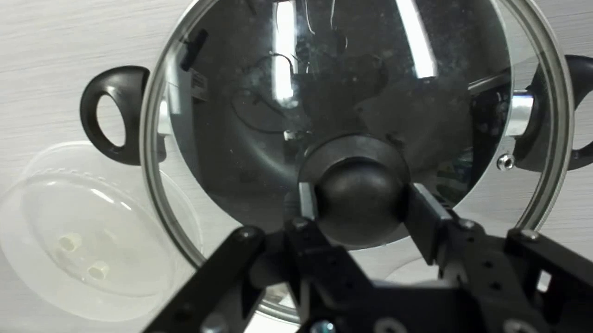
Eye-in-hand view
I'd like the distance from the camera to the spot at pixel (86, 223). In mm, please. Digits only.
399

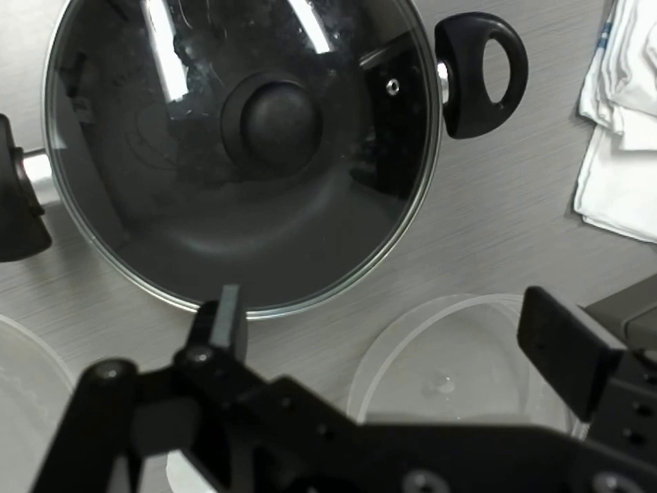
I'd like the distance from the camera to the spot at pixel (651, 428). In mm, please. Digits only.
93

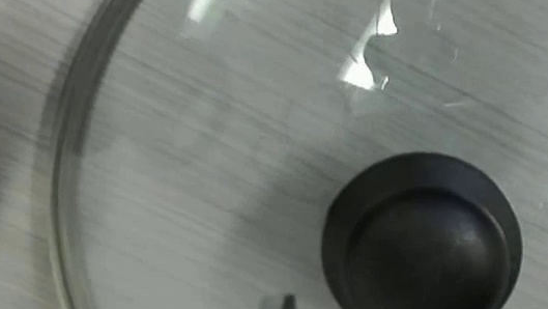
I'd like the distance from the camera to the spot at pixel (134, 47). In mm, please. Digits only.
261

